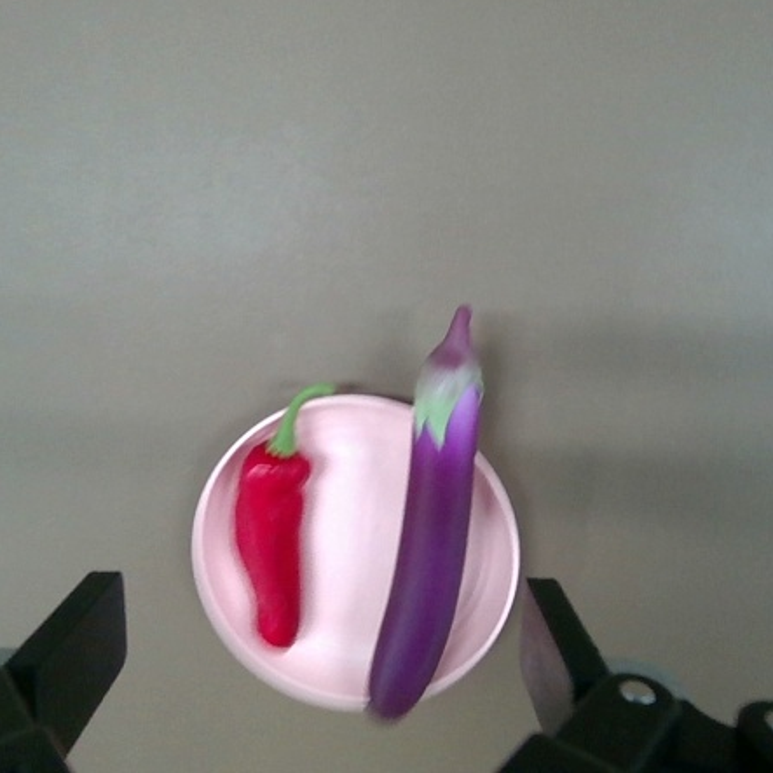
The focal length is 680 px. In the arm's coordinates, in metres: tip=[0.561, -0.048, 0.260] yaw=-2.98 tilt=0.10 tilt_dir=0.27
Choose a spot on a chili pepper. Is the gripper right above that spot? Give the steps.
Chili pepper: pixel (274, 468)
Going straight down, the gripper lands at: (392, 423)
Gap right in the image: about -0.066 m
Gap up in the image: about -0.021 m
Image right, in the arm's axes = (cos(yaw), sin(yaw)) = (cos(-2.98), sin(-2.98)) = (-0.987, -0.161)
Image up, in the arm's axes = (-sin(yaw), cos(yaw)) = (0.161, -0.987)
Move = gap right * image right + gap up * image up = -0.066 * (-0.987, -0.161) + (-0.021) * (0.161, -0.987) = (0.062, 0.031) m
Goal = tip + move = (0.561, -0.048) + (0.062, 0.031) = (0.623, -0.017) m
Length of the move = sqrt(0.062^2 + 0.031^2) = 0.069 m
Lined up (within 0.02 m)? 0.069 >= 0.02, so no
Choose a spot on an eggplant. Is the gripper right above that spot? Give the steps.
Eggplant: pixel (421, 606)
Going straight down, the gripper lands at: (392, 423)
Gap right in the image: about 0.018 m
Gap up in the image: about -0.091 m
Image right, in the arm's axes = (cos(yaw), sin(yaw)) = (cos(-2.98), sin(-2.98)) = (-0.987, -0.161)
Image up, in the arm's axes = (-sin(yaw), cos(yaw)) = (0.161, -0.987)
Move = gap right * image right + gap up * image up = 0.018 * (-0.987, -0.161) + (-0.091) * (0.161, -0.987) = (-0.032, 0.087) m
Goal = tip + move = (0.561, -0.048) + (-0.032, 0.087) = (0.529, 0.039) m
Length of the move = sqrt((-0.032)^2 + 0.087^2) = 0.093 m
Lined up (within 0.02 m)? 0.093 >= 0.02, so no
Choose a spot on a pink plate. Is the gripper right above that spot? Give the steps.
Pink plate: pixel (355, 437)
Going straight down, the gripper lands at: (392, 423)
Gap right in the image: about -0.025 m
Gap up in the image: about -0.010 m
Image right, in the arm's axes = (cos(yaw), sin(yaw)) = (cos(-2.98), sin(-2.98)) = (-0.987, -0.161)
Image up, in the arm's axes = (-sin(yaw), cos(yaw)) = (0.161, -0.987)
Move = gap right * image right + gap up * image up = -0.025 * (-0.987, -0.161) + (-0.010) * (0.161, -0.987) = (0.023, 0.014) m
Goal = tip + move = (0.561, -0.048) + (0.023, 0.014) = (0.584, -0.034) m
Length of the move = sqrt(0.023^2 + 0.014^2) = 0.027 m
Lined up (within 0.02 m)? 0.027 >= 0.02, so no
